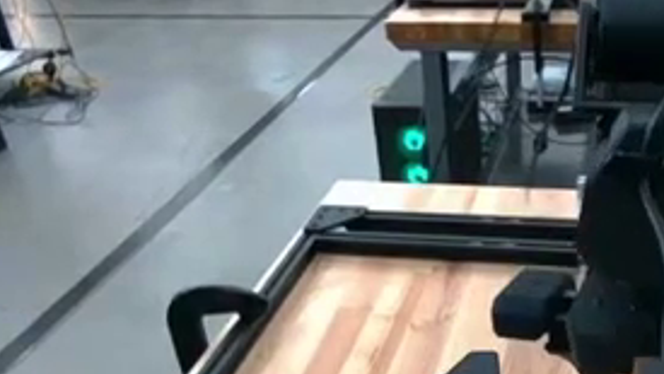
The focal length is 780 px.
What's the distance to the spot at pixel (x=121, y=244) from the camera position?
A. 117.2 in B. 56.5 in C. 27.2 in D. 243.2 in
A
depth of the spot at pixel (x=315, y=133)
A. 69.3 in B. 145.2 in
B
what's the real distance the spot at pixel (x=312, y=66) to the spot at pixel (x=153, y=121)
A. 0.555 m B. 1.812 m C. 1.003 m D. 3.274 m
C
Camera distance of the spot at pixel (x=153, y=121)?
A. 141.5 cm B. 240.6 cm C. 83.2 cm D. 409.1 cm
D
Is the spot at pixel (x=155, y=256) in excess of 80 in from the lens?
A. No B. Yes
B
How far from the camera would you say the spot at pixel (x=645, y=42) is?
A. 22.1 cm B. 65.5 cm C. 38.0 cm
C
